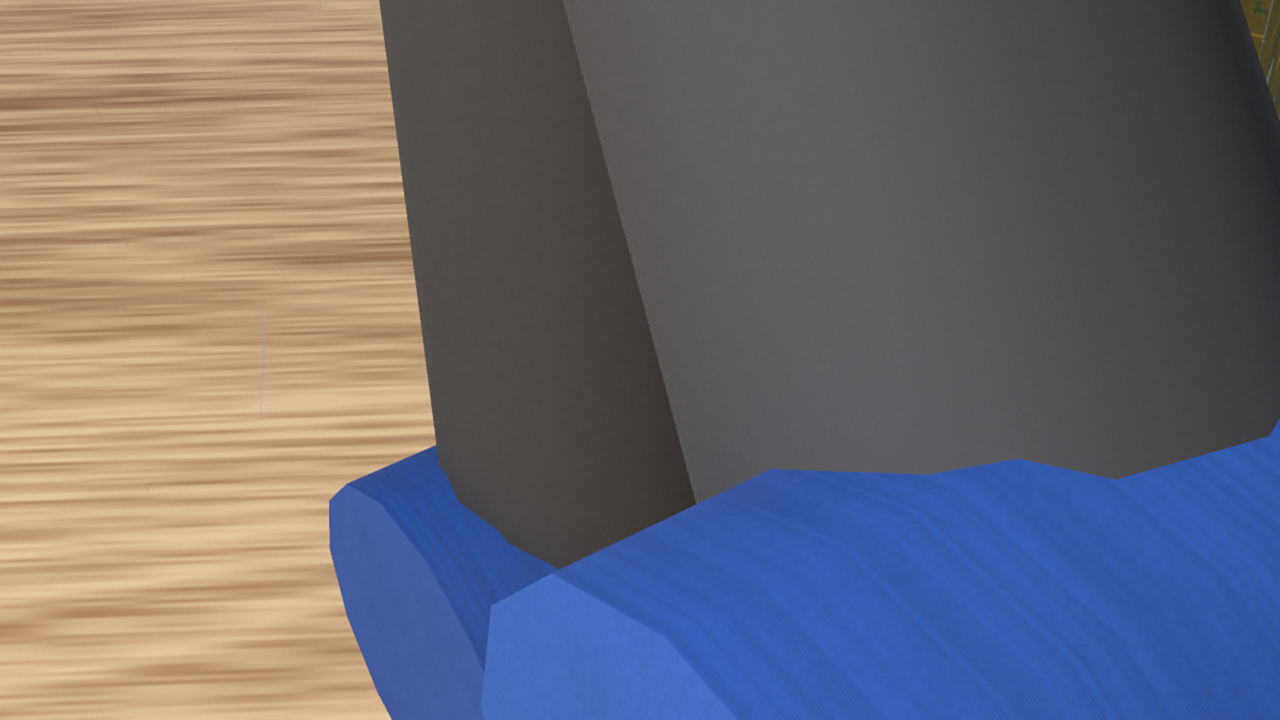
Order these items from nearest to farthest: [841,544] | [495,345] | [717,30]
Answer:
[841,544] < [717,30] < [495,345]

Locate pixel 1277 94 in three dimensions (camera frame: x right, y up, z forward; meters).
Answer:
(0.250, 0.104, 0.783)

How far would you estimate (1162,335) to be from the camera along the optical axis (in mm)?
188

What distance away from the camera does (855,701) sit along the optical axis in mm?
164

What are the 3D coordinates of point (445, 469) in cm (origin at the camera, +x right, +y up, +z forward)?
(-4.4, -2.5, 45.4)

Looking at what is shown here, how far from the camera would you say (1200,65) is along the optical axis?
0.656 ft

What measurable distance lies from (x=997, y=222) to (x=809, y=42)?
2.6 centimetres

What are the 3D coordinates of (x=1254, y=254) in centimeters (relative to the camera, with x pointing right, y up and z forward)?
(6.0, 1.0, 19.6)

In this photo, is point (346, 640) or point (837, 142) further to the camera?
point (346, 640)

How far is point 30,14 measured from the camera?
0.911m

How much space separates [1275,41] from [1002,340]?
21.52 inches

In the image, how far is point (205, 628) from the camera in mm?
634

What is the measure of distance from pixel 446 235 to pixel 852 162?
212 millimetres

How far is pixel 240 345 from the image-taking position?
737 mm

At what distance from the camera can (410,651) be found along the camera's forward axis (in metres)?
0.473

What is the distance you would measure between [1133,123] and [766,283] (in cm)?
3.9

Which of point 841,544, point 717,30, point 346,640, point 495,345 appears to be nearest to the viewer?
point 841,544

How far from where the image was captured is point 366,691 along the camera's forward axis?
2.015 ft

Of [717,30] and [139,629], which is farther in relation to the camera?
[139,629]

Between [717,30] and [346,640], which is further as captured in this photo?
[346,640]

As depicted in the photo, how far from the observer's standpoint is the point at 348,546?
48.5 cm

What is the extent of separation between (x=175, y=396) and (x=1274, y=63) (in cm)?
41.2

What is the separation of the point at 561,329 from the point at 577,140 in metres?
0.044
